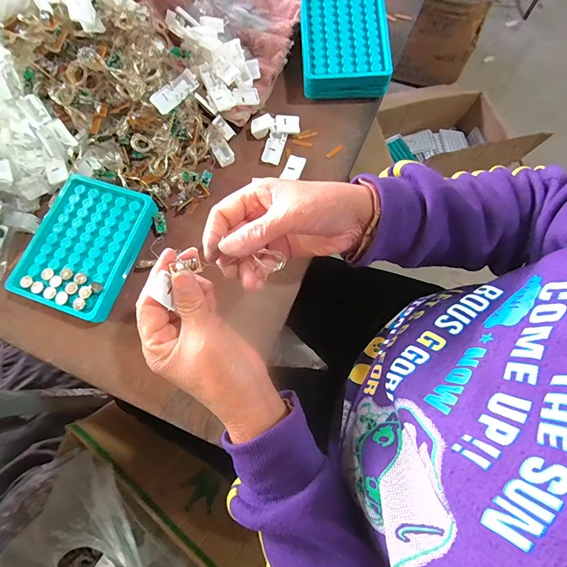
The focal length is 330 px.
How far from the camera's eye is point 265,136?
38.1 cm

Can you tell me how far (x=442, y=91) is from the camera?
1.11 meters

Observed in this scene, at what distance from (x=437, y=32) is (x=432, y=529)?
138.4 centimetres

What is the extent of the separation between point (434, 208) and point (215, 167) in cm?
23.4

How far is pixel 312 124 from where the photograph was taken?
0.39 m

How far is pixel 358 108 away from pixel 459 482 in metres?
0.39

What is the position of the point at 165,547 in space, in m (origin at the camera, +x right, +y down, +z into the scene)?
(-0.162, 0.359, 0.441)

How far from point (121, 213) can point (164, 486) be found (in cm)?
42.8

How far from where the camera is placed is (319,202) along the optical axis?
238 millimetres

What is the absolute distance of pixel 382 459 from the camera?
232 mm

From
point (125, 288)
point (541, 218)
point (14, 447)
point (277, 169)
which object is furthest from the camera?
point (14, 447)

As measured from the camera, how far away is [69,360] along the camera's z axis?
0.31 metres

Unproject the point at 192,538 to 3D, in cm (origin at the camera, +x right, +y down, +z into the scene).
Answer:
(-13.1, 36.6, 46.5)

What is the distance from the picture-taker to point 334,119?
0.40 m

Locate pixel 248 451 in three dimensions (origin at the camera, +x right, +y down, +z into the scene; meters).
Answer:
(-0.024, 0.116, 0.227)

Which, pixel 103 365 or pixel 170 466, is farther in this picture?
pixel 170 466

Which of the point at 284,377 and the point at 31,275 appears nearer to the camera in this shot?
the point at 31,275

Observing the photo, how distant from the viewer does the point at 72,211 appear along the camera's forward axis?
330 mm

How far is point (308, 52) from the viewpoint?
1.259 feet

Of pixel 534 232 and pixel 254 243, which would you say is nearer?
pixel 254 243

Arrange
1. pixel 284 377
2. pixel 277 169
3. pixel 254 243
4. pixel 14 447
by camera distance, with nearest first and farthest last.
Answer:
pixel 254 243 < pixel 277 169 < pixel 284 377 < pixel 14 447

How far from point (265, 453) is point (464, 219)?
243 mm

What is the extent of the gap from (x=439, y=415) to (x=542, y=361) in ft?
0.21
